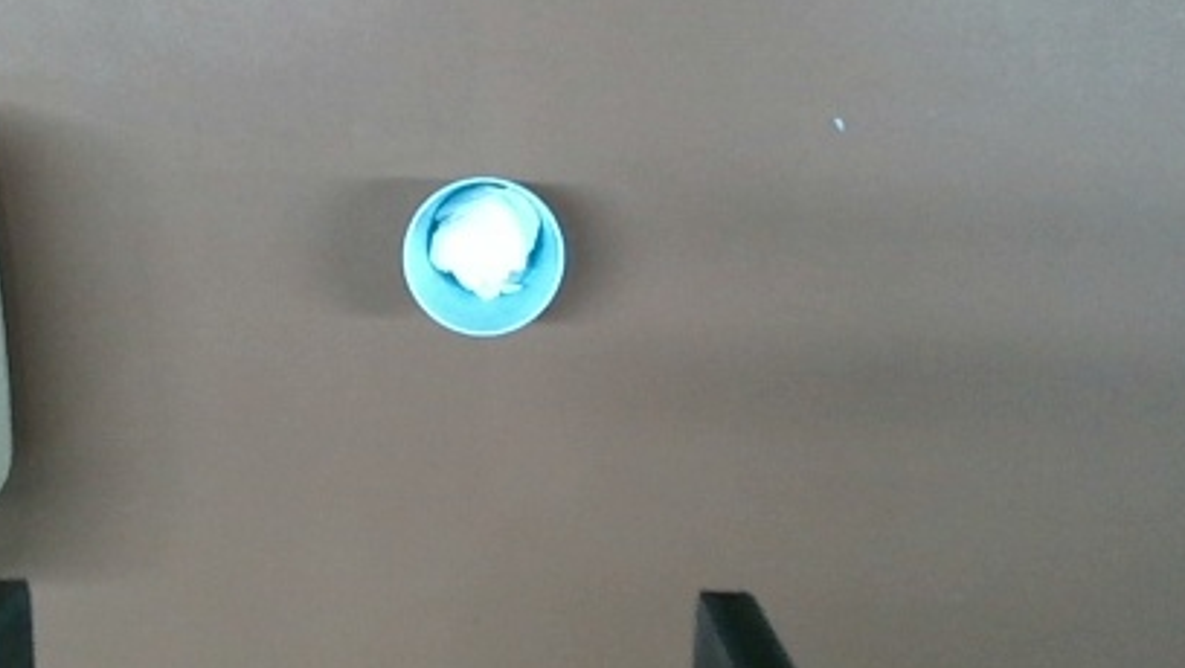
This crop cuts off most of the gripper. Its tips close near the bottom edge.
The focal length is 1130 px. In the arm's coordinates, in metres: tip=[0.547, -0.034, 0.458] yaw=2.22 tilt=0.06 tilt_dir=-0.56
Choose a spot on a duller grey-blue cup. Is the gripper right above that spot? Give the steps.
Duller grey-blue cup: pixel (486, 254)
Going straight down, the gripper lands at: (460, 260)
Gap right in the picture ~ 0.013 m
Gap up in the picture ~ 0.004 m
Picture right, in the arm's axes = (cos(yaw), sin(yaw)) = (cos(2.22), sin(2.22)) = (-0.605, 0.797)
Picture up, in the arm's axes = (-sin(yaw), cos(yaw)) = (-0.797, -0.605)
Move = gap right * picture right + gap up * picture up = 0.013 * (-0.605, 0.797) + 0.004 * (-0.797, -0.605) = (-0.011, 0.008) m
New position = tip + move = (0.547, -0.034) + (-0.011, 0.008) = (0.536, -0.026) m
Length of the move = sqrt((-0.011)**2 + 0.008**2) = 0.014 m
Lined up (within 0.02 m)? 0.014 < 0.02, so yes
